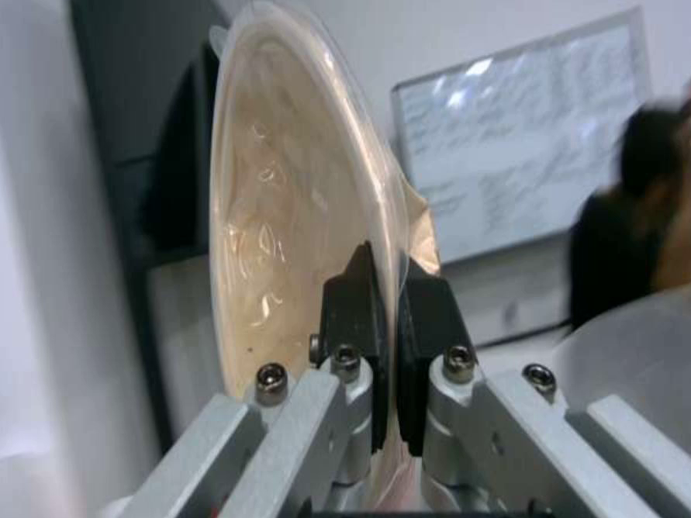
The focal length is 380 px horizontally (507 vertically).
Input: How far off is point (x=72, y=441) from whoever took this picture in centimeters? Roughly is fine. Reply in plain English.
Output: The depth is 71 cm.
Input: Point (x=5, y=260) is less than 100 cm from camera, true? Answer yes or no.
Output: yes
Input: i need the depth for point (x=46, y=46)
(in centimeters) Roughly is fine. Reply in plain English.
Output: The depth is 78 cm.
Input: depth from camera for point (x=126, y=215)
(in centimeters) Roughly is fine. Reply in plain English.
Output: I'd say 72 cm.
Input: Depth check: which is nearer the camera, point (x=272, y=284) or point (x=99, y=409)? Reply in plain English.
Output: Point (x=272, y=284) is in front.
